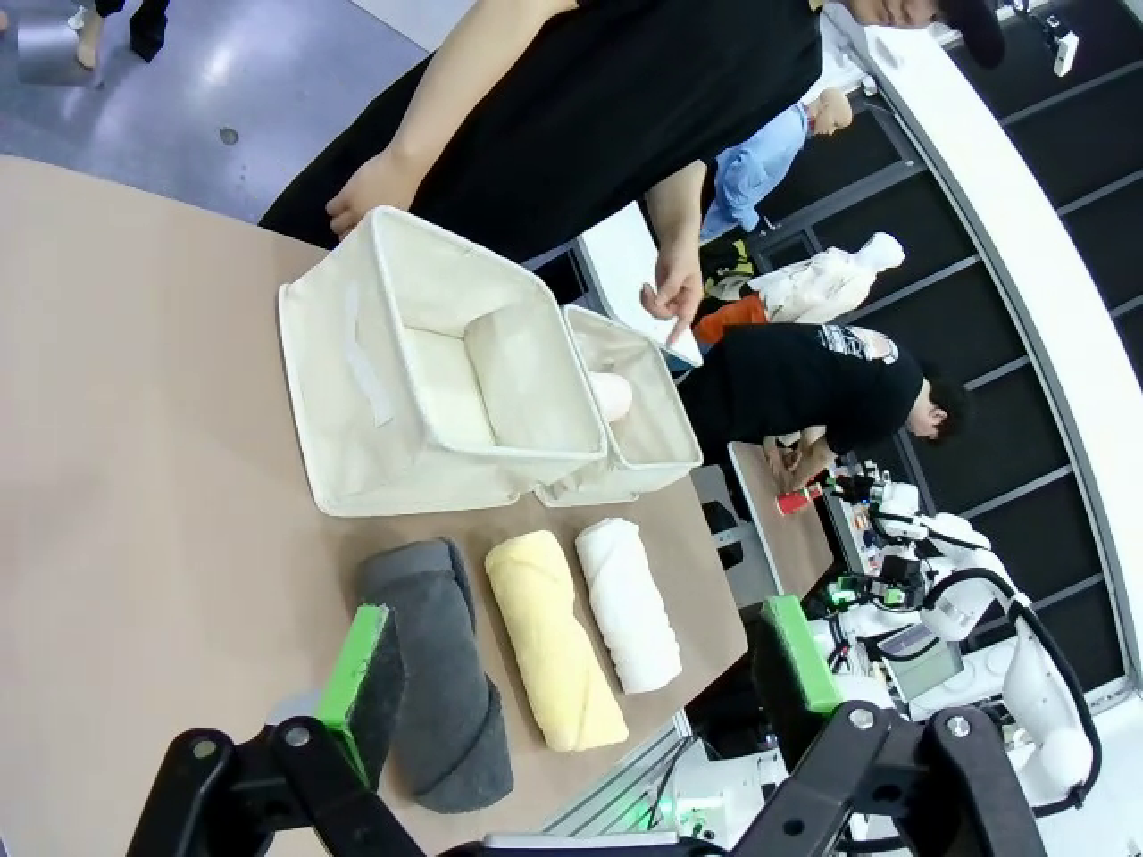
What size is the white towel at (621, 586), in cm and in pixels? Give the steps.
Real size ~ 21.0 cm
Opposite edges: (599, 523), (656, 687)
Size in pixels = sqrt((656 - 599)**2 + (687 - 523)**2) = 174 px
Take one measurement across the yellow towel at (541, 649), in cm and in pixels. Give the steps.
Real size ~ 6.8 cm
Opposite edges: (517, 658), (584, 634)
Size in pixels = sqrt((584 - 517)**2 + (658 - 634)**2) = 71 px
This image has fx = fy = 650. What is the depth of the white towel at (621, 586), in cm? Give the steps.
Depth = focal length * real size / size in pixels = 650 * 21.0 / 174 = 78.4 cm
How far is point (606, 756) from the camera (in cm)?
65.9
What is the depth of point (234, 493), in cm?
42.1
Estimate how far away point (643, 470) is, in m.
0.771
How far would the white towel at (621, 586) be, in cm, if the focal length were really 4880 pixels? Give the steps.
Depth = focal length * real size / size in pixels = 4880 * 21.0 / 174 = 589.0 cm
